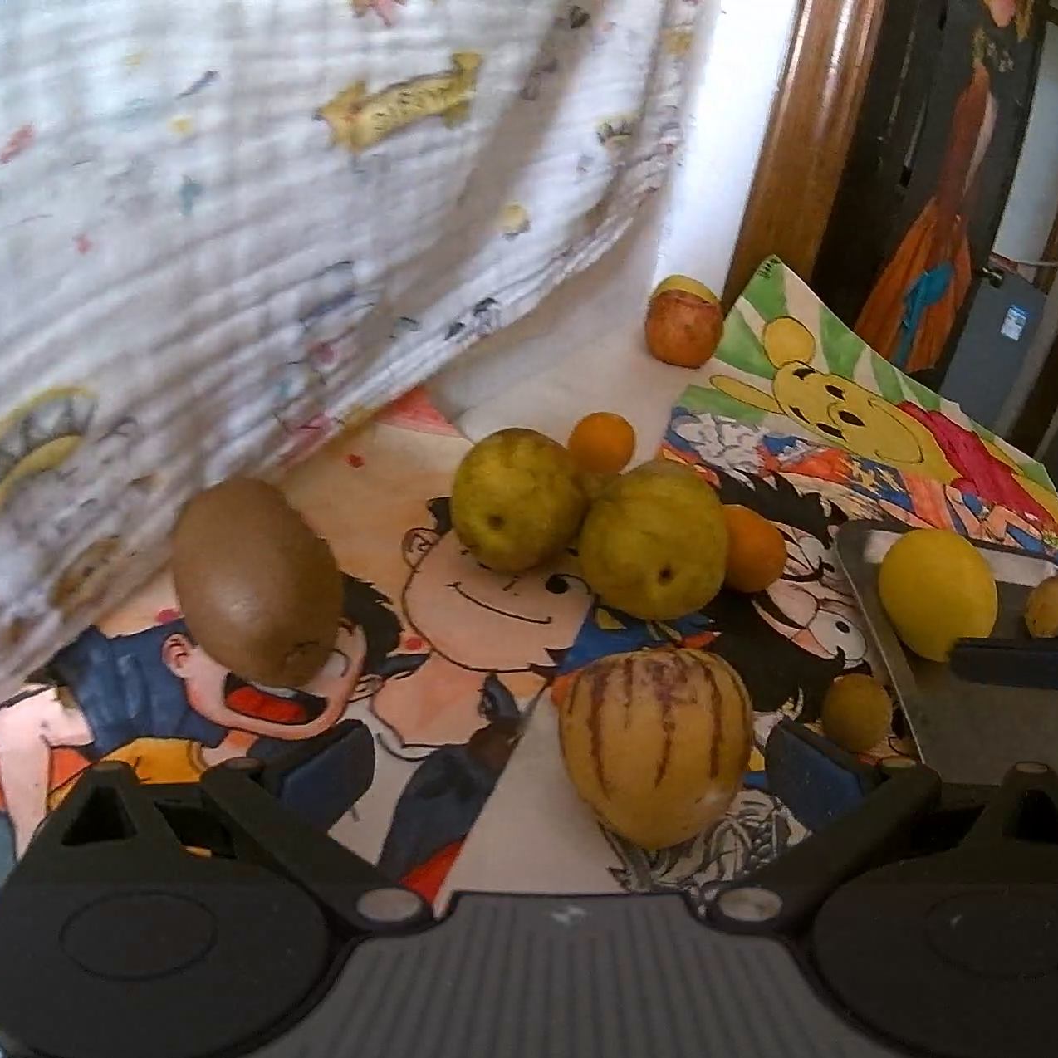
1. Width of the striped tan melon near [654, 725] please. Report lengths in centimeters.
Somewhere near 4.8 centimeters.
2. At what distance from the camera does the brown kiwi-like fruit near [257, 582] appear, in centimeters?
The camera is 15.1 centimeters from the brown kiwi-like fruit near [257, 582].
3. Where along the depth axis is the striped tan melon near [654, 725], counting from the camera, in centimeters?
It's about 14.0 centimeters away.
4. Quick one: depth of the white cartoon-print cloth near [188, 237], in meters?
About 0.109 meters from the camera.
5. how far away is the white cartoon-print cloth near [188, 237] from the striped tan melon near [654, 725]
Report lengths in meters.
Looks like 0.162 meters.
